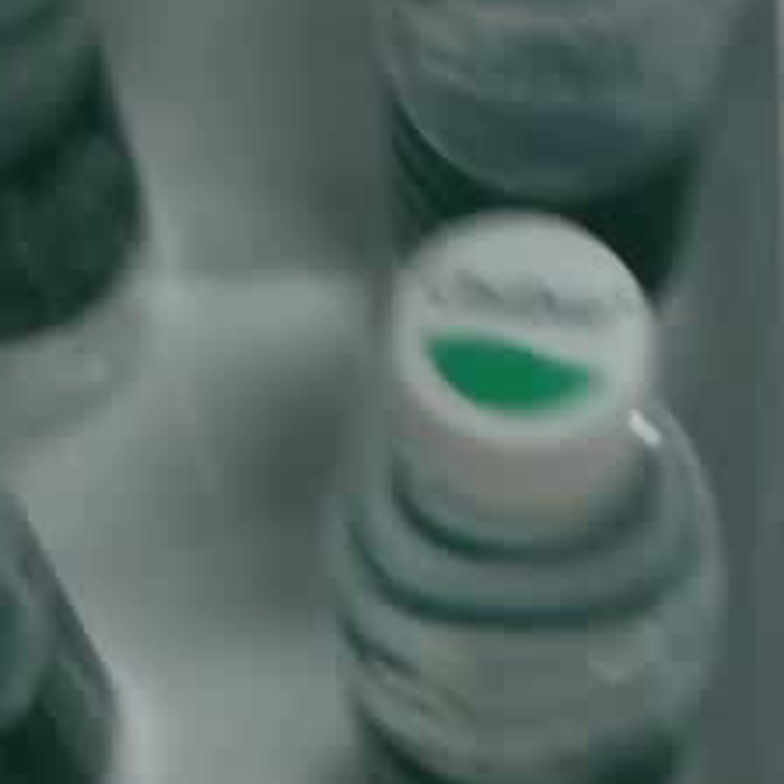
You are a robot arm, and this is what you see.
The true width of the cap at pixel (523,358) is three centimetres.
